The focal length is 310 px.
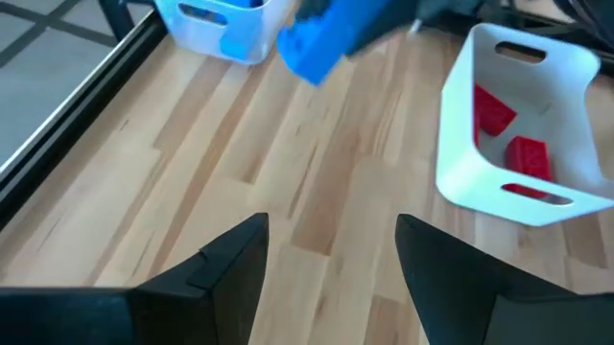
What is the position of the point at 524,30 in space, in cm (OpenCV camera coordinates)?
(29.4, -19.9, 42.1)

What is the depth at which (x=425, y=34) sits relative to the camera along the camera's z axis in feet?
1.437

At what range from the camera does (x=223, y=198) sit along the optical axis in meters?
0.291

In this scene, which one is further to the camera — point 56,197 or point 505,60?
point 505,60

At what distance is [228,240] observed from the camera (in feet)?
0.271

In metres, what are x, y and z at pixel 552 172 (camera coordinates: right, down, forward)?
(0.267, -0.004, 0.338)

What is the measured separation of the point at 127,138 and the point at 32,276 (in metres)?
0.141

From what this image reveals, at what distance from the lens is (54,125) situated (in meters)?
0.296

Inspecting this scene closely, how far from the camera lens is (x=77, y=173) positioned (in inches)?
11.39

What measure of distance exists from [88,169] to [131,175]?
1.64 inches

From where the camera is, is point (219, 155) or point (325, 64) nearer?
point (325, 64)

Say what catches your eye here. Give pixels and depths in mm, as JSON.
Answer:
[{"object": "blue block", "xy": [326, 43], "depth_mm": 190}]

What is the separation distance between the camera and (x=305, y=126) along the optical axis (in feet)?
1.115

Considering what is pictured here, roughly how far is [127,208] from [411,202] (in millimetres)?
266

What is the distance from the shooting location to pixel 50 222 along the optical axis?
0.872 feet

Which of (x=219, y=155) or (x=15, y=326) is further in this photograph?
(x=219, y=155)

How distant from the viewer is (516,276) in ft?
0.211

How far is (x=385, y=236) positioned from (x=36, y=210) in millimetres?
311
